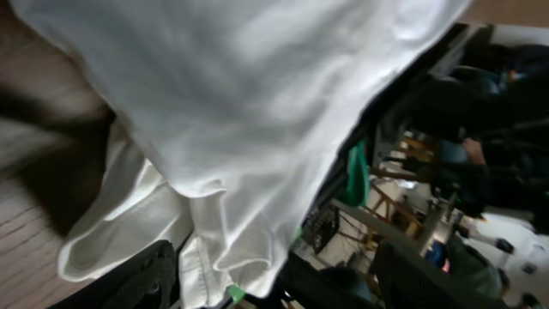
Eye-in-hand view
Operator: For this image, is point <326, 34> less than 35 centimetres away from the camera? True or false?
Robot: True
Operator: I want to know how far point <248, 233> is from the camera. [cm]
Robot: Maybe 12.9 centimetres.
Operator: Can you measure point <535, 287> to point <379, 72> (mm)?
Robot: About 4164 millimetres.
